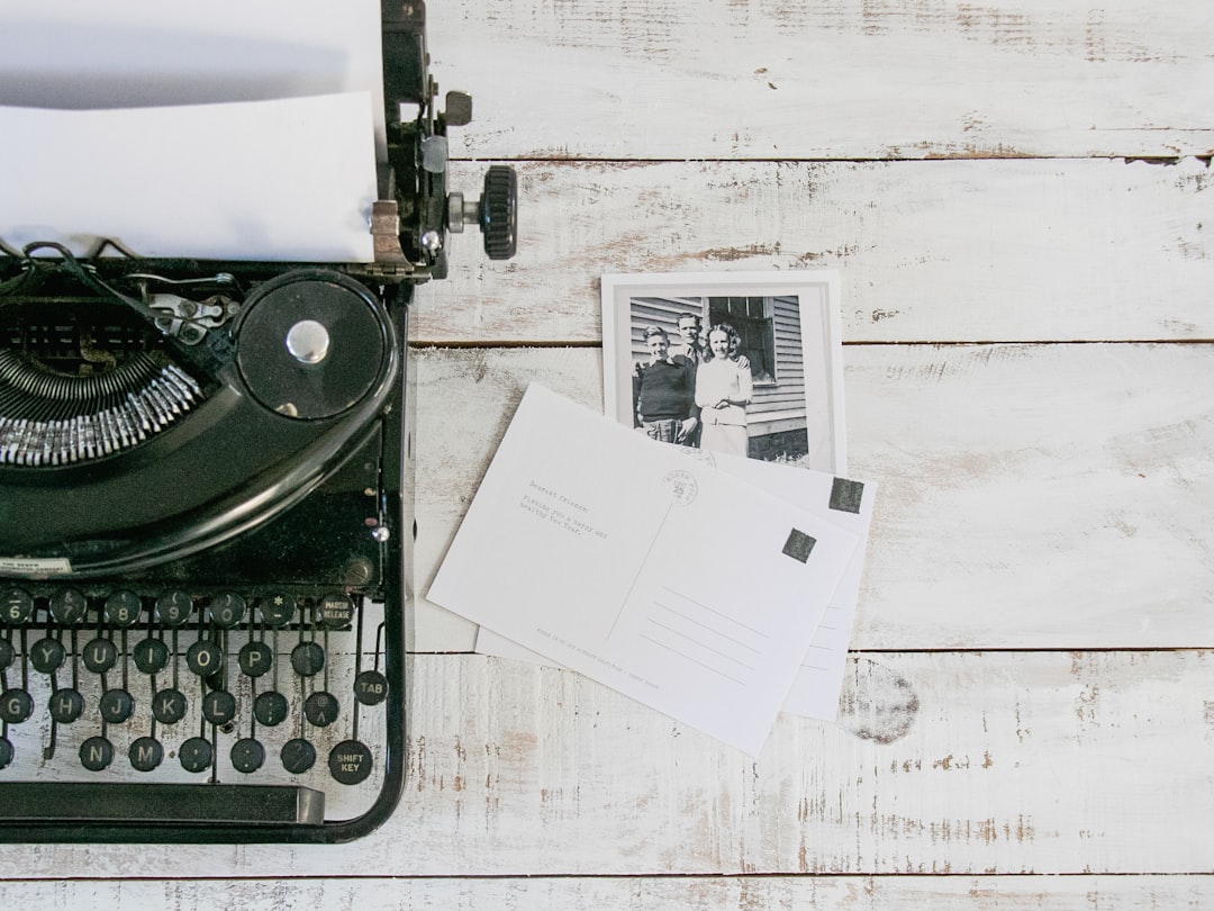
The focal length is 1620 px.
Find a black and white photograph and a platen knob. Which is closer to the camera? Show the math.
Black and white photograph: pixel (728, 362), depth: about 68.2 cm
Platen knob: pixel (490, 212), depth: about 56.0 cm
Comparison: 56.0 < 68.2
Closer to the camera: platen knob
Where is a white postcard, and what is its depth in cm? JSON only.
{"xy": [642, 567], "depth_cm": 67.3}
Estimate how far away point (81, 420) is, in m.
0.556
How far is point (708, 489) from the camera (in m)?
0.674
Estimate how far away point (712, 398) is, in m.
0.682
